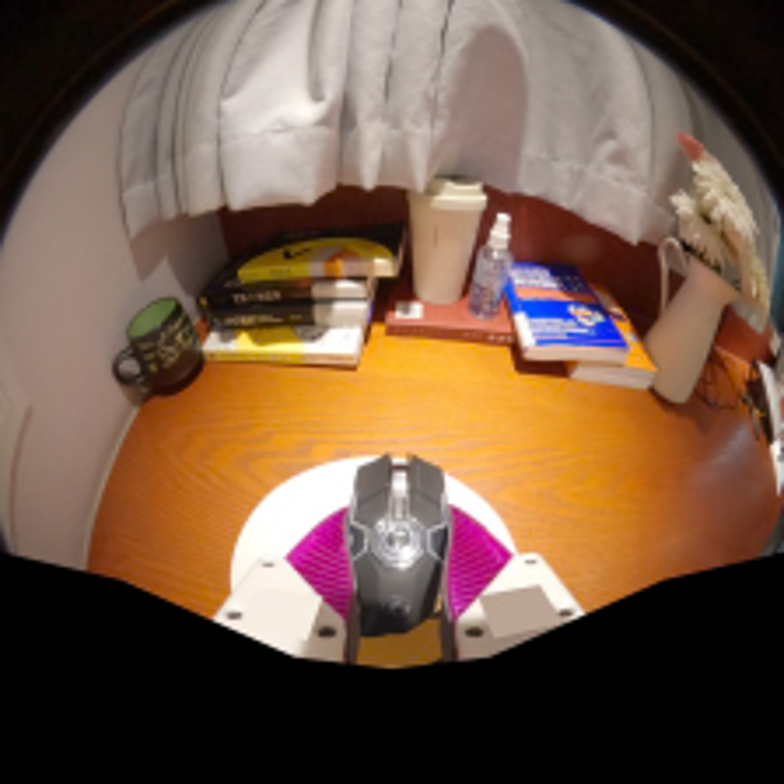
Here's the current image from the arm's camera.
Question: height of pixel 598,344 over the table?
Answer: Its height is 0.057 meters.

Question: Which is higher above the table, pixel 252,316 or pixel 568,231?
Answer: It's pixel 568,231.

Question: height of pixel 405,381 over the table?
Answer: It's 0.000 meters up.

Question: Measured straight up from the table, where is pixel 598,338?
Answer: Its height is 0.058 meters.

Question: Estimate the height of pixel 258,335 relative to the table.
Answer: Its height is 0.024 meters.

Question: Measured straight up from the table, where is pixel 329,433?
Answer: It's 0.000 meters up.

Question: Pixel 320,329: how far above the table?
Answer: It's 0.030 meters up.

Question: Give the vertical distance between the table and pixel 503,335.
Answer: Its height is 0.020 meters.

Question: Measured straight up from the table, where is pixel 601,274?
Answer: It's 0.064 meters up.

